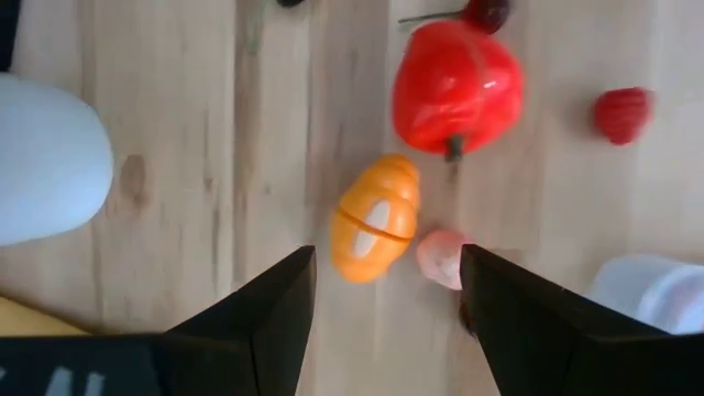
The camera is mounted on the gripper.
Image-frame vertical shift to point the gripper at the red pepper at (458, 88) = up
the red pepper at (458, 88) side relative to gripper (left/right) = right
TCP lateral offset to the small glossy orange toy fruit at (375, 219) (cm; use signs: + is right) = -0.3
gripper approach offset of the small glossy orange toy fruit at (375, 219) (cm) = 6.1
